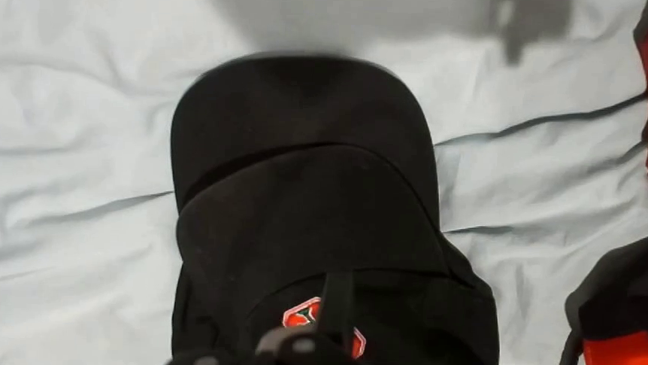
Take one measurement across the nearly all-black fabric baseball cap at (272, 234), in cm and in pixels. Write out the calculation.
Actual size ≈ 16.6 cm
Edge pixels: (176, 235), (440, 233)
Size in the image = √((440 - 176)² + (235 - 233)²) = 264 px
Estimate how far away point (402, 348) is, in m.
0.349
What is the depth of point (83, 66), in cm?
31.6
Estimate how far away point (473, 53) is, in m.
0.315
